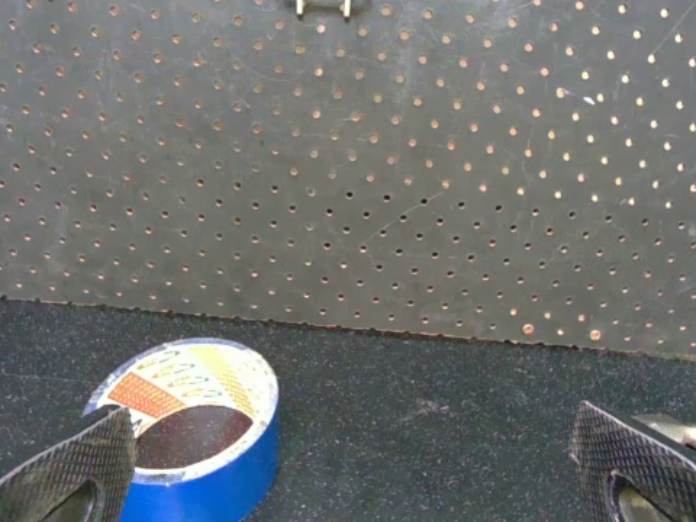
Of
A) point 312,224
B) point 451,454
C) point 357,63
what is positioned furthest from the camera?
point 312,224

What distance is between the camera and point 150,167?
327 mm

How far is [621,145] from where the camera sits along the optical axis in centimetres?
30.6

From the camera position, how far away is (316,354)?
0.34m

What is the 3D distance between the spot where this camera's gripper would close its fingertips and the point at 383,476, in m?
0.18

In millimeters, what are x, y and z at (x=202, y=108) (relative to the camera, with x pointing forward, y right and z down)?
(311, -95, -100)

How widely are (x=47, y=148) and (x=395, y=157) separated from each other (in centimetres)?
23.8

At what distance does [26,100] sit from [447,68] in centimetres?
27.5

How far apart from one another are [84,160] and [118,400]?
17.9 cm

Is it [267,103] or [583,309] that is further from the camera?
[583,309]

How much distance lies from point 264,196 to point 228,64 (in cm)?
8.6

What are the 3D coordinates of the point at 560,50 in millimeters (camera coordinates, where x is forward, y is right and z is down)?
(287, 129, -129)

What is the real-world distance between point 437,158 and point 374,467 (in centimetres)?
19.4

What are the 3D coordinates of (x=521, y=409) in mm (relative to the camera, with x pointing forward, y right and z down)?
(303, 112, 96)

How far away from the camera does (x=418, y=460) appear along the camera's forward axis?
265 millimetres

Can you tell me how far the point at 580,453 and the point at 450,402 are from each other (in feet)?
0.72

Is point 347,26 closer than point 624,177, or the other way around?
point 347,26

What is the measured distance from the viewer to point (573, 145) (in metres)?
0.31

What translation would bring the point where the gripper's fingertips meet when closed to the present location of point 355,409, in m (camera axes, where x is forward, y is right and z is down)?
(0.196, 0.003, 0.061)

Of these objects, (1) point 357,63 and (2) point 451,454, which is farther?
(1) point 357,63

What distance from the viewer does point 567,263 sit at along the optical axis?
335mm

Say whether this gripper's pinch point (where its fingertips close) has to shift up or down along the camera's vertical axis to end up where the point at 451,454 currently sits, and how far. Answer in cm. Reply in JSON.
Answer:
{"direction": "down", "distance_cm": 7.9}

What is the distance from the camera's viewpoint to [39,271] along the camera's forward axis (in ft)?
1.18

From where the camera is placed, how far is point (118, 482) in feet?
0.30

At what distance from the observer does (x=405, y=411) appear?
29.6 centimetres

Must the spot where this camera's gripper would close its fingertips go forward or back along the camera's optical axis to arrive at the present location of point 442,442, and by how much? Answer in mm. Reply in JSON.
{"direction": "forward", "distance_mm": 177}

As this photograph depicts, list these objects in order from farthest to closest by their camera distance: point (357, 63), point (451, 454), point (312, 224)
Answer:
point (312, 224) → point (357, 63) → point (451, 454)
